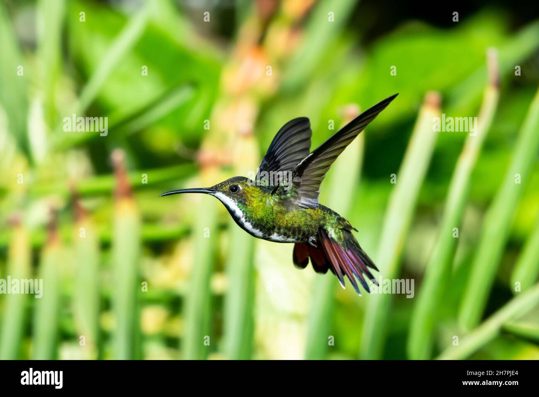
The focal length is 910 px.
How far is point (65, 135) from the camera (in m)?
0.778
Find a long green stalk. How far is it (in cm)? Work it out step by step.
Position in the image: (447, 226)
Edges: (413, 357), (493, 53)
Size in pixels = √((493 - 413)² + (357 - 53)²) = 314 px
Physical size ≈ 22.0 cm
Distance = focal length × physical size / size in pixels = 910 × 22.0 / 314 = 63.8 cm
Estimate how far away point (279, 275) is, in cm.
79.1
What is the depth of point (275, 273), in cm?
78.9
